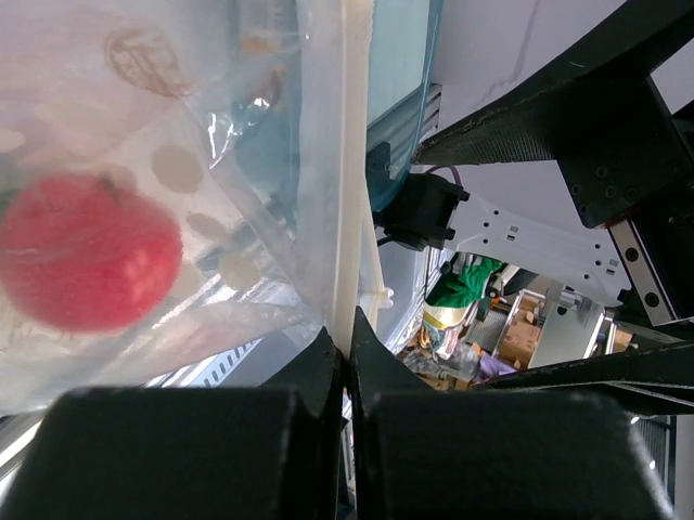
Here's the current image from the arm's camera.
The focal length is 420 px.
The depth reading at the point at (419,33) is 58.6 cm.
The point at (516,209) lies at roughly 79.6 cm from the camera.
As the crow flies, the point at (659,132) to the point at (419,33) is 49.5 cm.
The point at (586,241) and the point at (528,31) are 35.8 cm apart.
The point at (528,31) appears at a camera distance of 61.5 cm.
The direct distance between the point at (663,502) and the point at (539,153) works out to 17.2 cm.
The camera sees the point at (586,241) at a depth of 43.8 cm.
